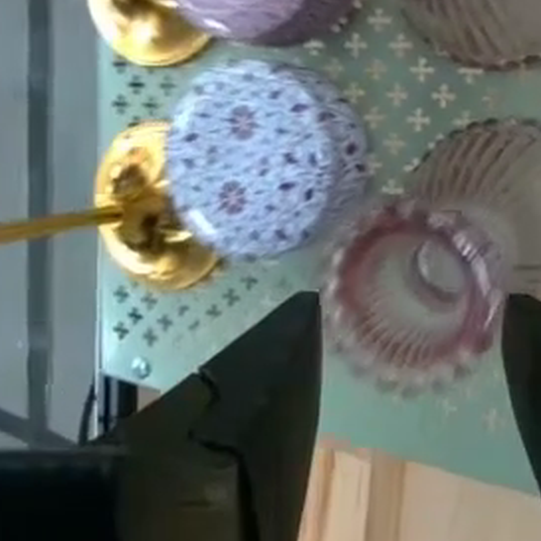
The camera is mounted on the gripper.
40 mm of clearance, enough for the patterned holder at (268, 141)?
Nope.

